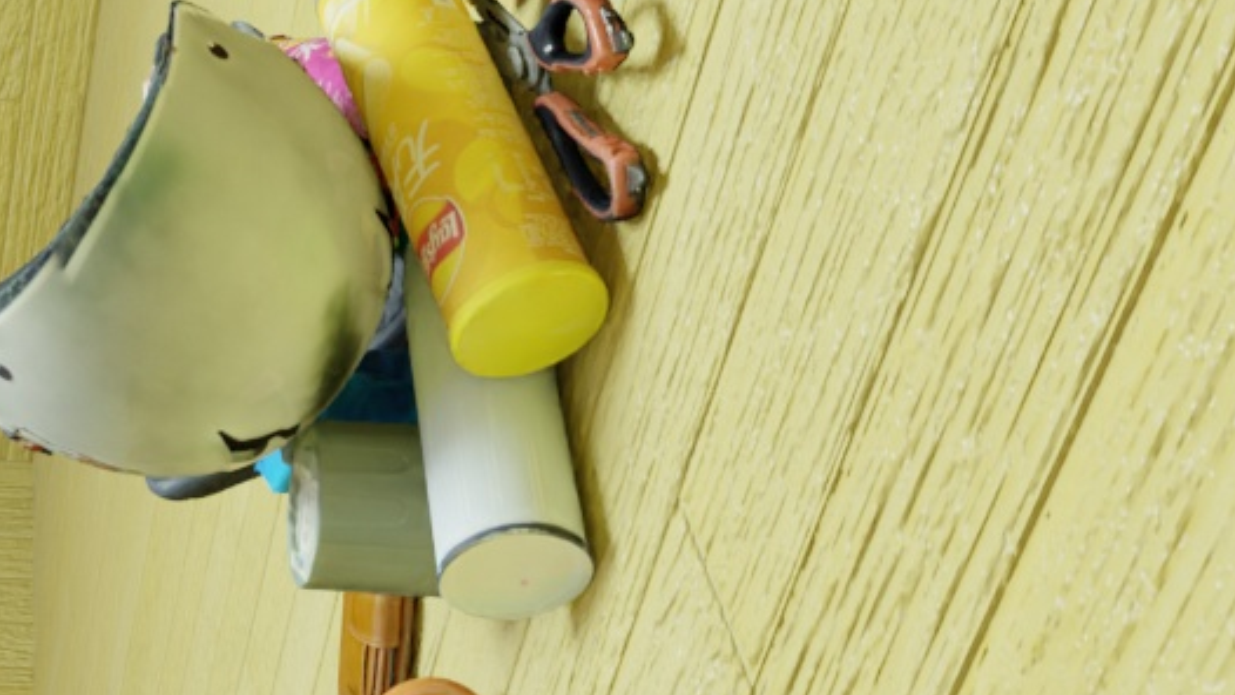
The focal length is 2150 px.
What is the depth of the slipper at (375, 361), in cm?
129.0
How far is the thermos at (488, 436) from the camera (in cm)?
98.7
